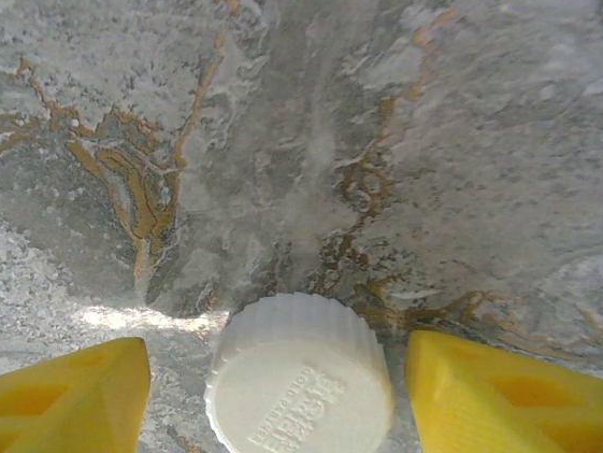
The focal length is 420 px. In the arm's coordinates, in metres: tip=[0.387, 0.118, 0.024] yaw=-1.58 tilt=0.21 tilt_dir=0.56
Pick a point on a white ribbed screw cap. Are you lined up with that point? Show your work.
White ribbed screw cap: pixel (298, 378)
Going straight down, the gripper lands at: (277, 354)
Error right in the image ≈ 0.006 m
Error up in the image ≈ -0.001 m
Image right, in the arm's axes = (cos(yaw), sin(yaw)) = (cos(-1.58), sin(-1.58)) = (-0.009, -1.000)
Image up, in the arm's axes = (-sin(yaw), cos(yaw)) = (1.000, -0.009)
Move = error right × image right + error up × image up = 0.006 × (-0.009, -1.000) + (-0.001) × (1.000, -0.009) = (-0.001, -0.006) m
New position = tip + move = (0.387, 0.118) + (-0.001, -0.006) = (0.386, 0.112) m
Length of the move = √((-0.001)² + (-0.006)²) = 0.006 m
Lined up (within 0.02 m)? 0.006 < 0.02, so yes
